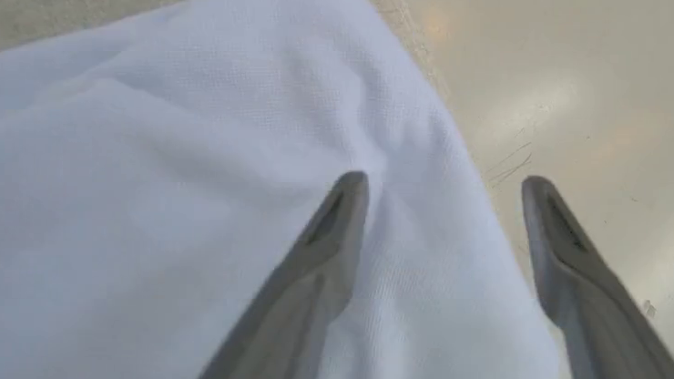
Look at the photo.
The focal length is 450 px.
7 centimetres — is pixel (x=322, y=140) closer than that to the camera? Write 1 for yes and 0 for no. 0
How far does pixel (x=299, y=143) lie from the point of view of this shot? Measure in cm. Roughly 15.2 centimetres.
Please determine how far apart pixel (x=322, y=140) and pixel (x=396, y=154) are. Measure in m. Roughly 0.026 metres.
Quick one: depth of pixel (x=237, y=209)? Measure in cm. Roughly 13.9 centimetres.
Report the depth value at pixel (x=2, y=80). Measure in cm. Roughly 14.1 centimetres.
